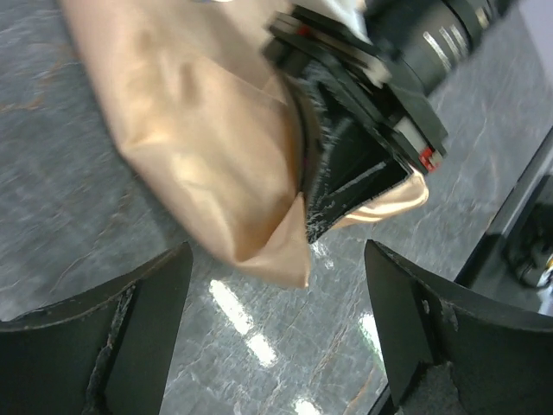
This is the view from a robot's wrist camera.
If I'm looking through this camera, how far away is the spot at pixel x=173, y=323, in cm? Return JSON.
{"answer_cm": 12}

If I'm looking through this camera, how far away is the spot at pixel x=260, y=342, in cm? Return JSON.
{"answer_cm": 22}

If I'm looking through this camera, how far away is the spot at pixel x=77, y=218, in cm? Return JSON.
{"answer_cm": 17}

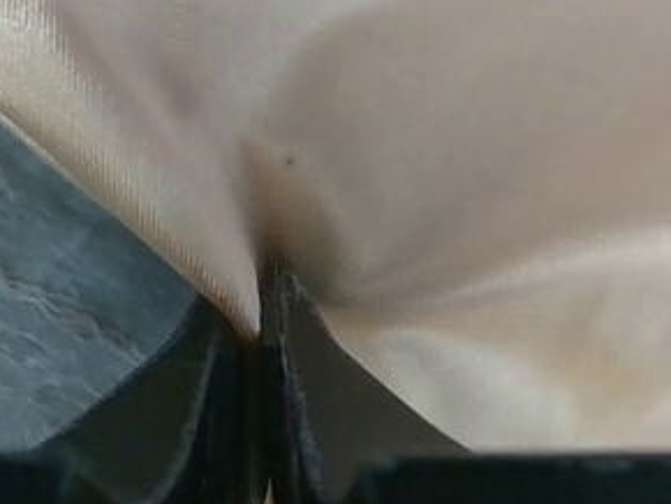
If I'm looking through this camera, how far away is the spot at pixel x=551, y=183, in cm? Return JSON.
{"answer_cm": 16}

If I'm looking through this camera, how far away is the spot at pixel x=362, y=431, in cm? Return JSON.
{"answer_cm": 9}

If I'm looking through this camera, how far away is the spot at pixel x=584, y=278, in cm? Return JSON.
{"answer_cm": 17}

